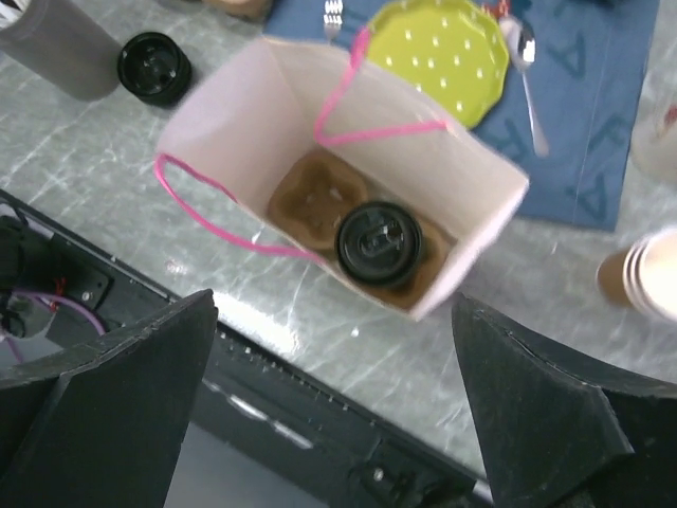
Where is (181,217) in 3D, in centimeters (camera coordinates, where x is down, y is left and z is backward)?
(-4.7, 22.6, -56.6)

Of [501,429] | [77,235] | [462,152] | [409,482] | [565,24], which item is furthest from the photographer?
[77,235]

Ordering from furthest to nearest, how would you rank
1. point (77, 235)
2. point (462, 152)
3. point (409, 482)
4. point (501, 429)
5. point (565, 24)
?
1. point (77, 235)
2. point (565, 24)
3. point (409, 482)
4. point (462, 152)
5. point (501, 429)

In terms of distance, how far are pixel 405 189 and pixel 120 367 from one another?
37.8 cm

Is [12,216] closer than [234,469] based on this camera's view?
No

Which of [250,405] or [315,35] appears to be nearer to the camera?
[250,405]

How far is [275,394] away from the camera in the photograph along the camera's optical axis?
0.521 metres

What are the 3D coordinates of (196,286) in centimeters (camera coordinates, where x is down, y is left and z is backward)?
(4.6, 20.0, -55.3)

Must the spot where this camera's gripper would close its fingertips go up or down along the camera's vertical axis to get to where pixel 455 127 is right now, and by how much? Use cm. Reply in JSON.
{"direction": "up", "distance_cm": 10.0}

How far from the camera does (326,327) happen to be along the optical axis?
526mm

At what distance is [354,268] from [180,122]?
202mm

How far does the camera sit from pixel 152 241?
56.7 centimetres

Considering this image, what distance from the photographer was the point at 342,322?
524 millimetres

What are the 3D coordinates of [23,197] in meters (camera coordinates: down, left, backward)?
(-0.079, 0.471, -0.600)

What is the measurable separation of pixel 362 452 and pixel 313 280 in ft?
0.712

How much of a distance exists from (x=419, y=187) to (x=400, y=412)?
0.274 m

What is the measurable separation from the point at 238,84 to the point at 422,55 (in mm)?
330

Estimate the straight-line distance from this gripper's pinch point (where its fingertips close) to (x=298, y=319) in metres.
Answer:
0.392

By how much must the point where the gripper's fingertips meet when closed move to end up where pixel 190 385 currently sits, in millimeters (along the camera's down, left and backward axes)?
(23, 43, 21)

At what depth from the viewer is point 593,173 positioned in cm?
50.6

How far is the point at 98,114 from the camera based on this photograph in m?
0.601

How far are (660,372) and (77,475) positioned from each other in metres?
0.582

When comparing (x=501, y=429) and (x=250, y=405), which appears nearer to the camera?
(x=501, y=429)

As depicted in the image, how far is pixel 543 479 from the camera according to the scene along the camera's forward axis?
0.081 meters

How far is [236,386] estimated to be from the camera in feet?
1.731

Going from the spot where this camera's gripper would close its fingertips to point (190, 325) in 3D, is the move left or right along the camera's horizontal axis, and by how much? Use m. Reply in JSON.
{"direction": "left", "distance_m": 0.043}

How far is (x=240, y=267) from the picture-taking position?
0.548m
